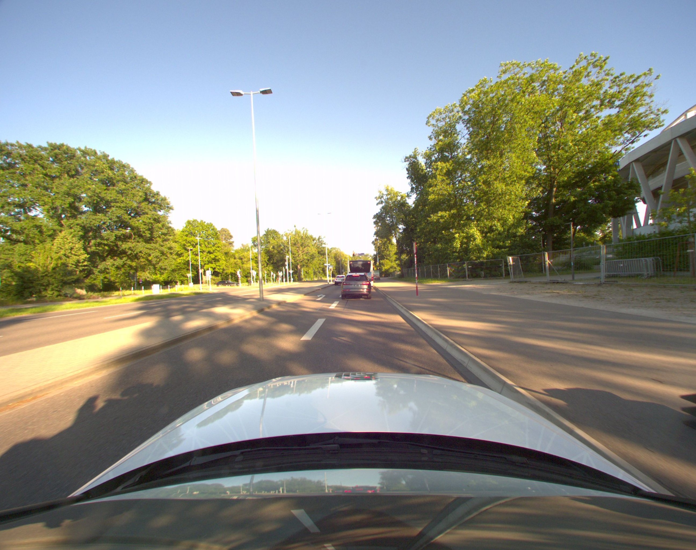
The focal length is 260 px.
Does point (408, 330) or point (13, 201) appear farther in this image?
point (13, 201)

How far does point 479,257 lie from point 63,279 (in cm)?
3921

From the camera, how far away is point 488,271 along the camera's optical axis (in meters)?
28.1

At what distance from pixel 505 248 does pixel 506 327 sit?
23.8 m

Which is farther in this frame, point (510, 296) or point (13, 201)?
point (13, 201)

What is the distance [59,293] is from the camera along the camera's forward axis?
73.1 ft

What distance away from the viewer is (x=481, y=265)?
28907 mm

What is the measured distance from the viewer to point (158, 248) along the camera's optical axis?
38501 mm

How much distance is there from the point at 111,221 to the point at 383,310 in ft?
138

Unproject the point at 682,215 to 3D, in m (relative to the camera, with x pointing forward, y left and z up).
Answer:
(12.85, -16.29, 2.84)

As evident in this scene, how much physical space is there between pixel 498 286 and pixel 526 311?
10.4m

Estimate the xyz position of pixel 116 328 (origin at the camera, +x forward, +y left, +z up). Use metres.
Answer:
(8.01, 7.26, -1.67)

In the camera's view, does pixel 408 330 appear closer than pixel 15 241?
Yes

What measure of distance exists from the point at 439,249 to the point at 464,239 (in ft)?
15.1

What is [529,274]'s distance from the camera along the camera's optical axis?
94.8ft

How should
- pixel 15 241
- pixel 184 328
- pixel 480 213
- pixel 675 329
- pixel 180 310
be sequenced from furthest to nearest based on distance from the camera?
1. pixel 15 241
2. pixel 480 213
3. pixel 180 310
4. pixel 184 328
5. pixel 675 329

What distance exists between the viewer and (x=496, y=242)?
2721 centimetres

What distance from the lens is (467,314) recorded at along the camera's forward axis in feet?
25.9

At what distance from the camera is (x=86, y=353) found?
486cm

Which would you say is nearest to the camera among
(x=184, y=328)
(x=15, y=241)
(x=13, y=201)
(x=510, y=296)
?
(x=184, y=328)

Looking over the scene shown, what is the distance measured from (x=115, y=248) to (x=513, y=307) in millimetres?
52040

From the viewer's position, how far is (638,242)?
16655mm

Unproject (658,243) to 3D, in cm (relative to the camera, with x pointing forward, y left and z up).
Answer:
(1550, -1821, 174)
